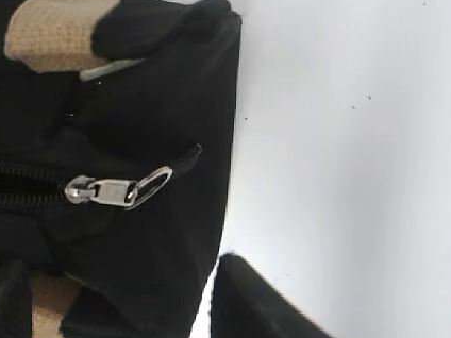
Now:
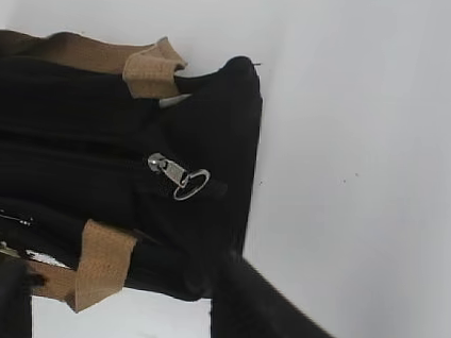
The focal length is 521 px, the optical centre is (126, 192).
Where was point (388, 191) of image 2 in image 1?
[409, 121]
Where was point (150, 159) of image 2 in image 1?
[69, 189]
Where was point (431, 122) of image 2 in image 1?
out of view
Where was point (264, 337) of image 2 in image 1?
on the gripper
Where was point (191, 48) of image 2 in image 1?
out of view
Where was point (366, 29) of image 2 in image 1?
out of view
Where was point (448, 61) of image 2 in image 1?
out of view
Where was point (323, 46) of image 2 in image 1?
out of view
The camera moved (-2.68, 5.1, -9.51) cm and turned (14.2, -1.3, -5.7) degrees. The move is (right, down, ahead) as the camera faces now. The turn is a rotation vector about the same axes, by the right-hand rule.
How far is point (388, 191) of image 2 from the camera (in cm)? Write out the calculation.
Match in image 1: (409, 121)
Lens distortion: small
Corrected for the turn = (409, 121) rotated by (-14.2, 1.3, 5.7) degrees = (425, 280)
Disparity in y = 280 - 191 = 89 px
Pixels from centre = 280 - 192 = 88 px
Depth = (focal length * move down - pixels from centre * move ahead) / disparity = (521 * 5.1 - 88 * (-9.51)) / 89 = (2657.1 - (-836.88)) / 89 = 3493.98 / 89 = 39.3 cm
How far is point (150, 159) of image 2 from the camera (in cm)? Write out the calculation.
Match in image 1: (69, 189)
Lens distortion: small
Corrected for the turn = (69, 189) rotated by (-14.2, 1.3, 5.7) degrees = (74, 315)
Disparity in y = 315 - 159 = 156 px
Pixels from centre = 315 - 192 = 123 px
Depth = (focal length * move down - pixels from centre * move ahead) / disparity = (521 * 5.1 - 123 * (-9.51)) / 156 = (2657.1 - (-1169.73)) / 156 = 3826.83 / 156 = 24.5 cm
